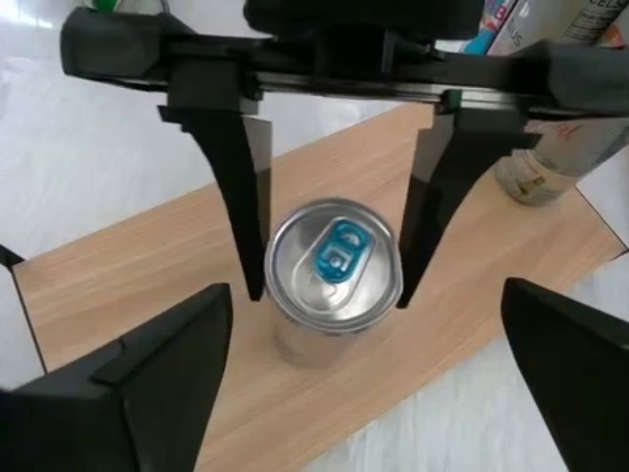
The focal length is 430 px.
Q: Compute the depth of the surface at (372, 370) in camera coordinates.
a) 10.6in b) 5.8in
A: a
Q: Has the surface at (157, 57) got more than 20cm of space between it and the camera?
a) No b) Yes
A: a
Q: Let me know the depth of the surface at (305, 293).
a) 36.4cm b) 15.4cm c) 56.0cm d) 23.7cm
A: b
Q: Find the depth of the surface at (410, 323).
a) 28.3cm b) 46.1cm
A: a
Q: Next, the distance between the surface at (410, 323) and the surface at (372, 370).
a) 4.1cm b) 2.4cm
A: a
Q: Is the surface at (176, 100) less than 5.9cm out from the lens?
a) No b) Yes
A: a
